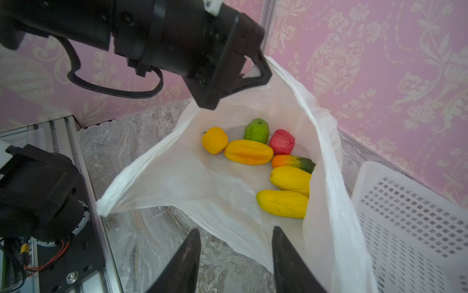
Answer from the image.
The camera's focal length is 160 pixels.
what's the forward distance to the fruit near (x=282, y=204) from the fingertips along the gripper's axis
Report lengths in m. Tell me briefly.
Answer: Approximately 0.178 meters.
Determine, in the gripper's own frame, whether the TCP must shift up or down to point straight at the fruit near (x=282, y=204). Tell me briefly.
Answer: Shift down.
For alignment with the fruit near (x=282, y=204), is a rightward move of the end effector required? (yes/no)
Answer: yes
